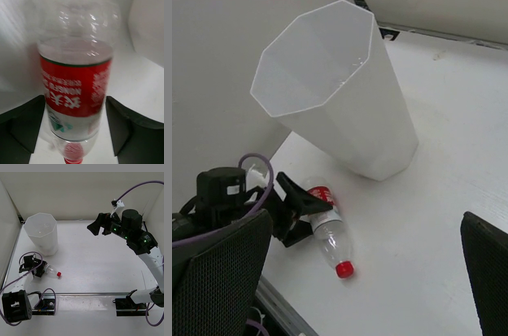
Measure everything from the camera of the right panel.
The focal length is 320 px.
Input: In this wrist-cam shot, is the bin at (362, 137) on the left or the right side of the fingers?
Output: left
Input: Tell me whether the jaws would still fall short of the bin at (362, 137) once pushed 51 centimeters along their axis.
Output: no
